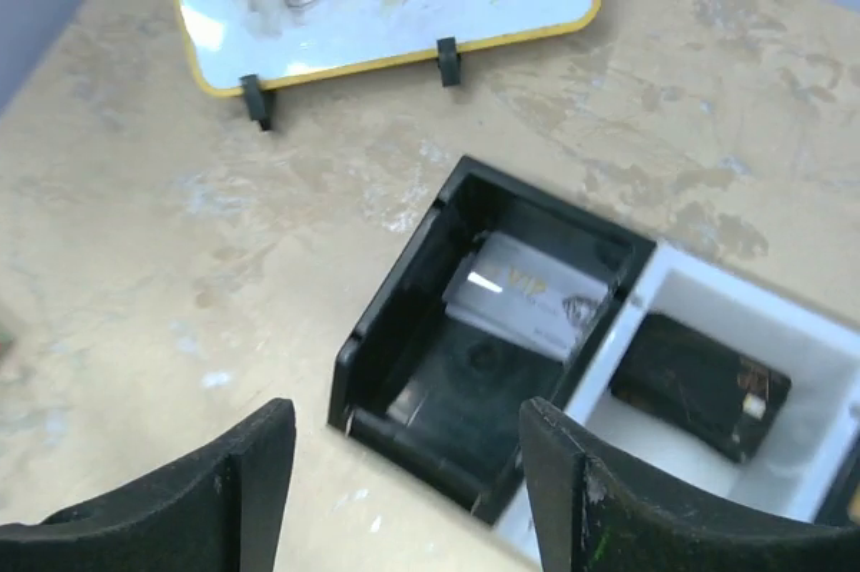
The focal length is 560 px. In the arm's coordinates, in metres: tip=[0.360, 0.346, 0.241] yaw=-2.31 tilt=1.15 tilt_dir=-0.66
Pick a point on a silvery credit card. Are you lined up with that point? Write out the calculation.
Silvery credit card: at (511, 292)
Spot straight below the gripper: (473, 458)
Gap right in the picture ~ 0.029 m
Gap up in the picture ~ 0.106 m
Picture right, in the arm's axes = (cos(yaw), sin(yaw)) = (cos(-2.31), sin(-2.31)) = (-0.674, -0.739)
Picture up, in the arm's axes = (-sin(yaw), cos(yaw)) = (0.739, -0.674)
Move = gap right * picture right + gap up * picture up = 0.029 * (-0.674, -0.739) + 0.106 * (0.739, -0.674) = (0.059, -0.093) m
Goal = tip + move = (0.360, 0.346) + (0.059, -0.093) = (0.419, 0.253) m
Length of the move = sqrt(0.059**2 + (-0.093)**2) = 0.110 m
Lined up (within 0.02 m)? 0.110 >= 0.02, so no
